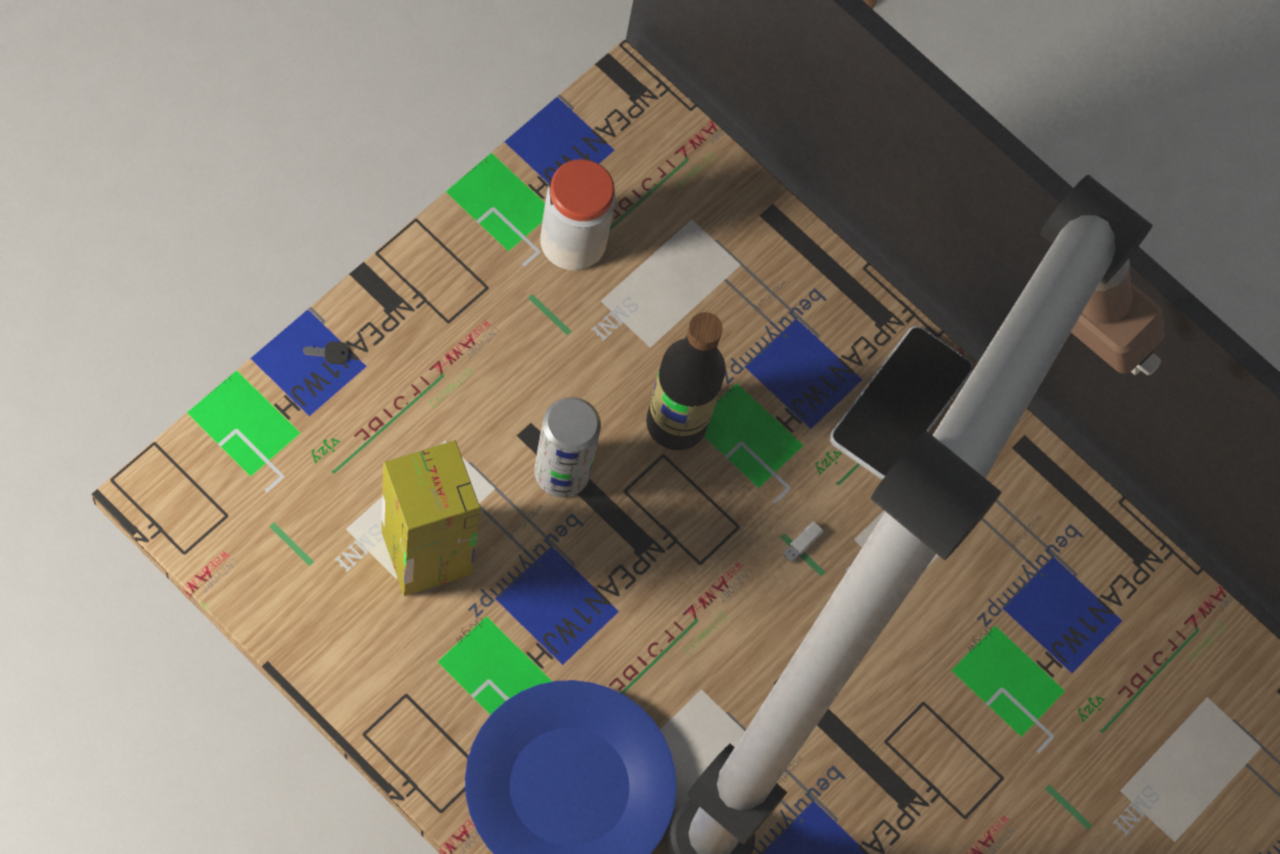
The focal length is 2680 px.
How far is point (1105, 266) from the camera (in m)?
2.023
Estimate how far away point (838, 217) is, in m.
2.700
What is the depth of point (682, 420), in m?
2.510
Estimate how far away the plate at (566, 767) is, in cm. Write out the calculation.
Physical size: about 19.0 cm
Endpoints: (466, 767), (674, 767)
Size in pixels = 674 - 466 = 208 px
Depth = focal length * physical size / size in pixels = 2680 * 19.0 / 208 = 244.8 cm
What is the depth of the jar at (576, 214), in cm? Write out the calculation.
Physical size: about 6.4 cm
Endpoints: (544, 209), (610, 220)
Size in pixels = sqrt((610 - 544)^2 + (220 - 209)^2) = 67 px
Depth = focal length * physical size / size in pixels = 2680 * 6.4 / 67 = 256.0 cm
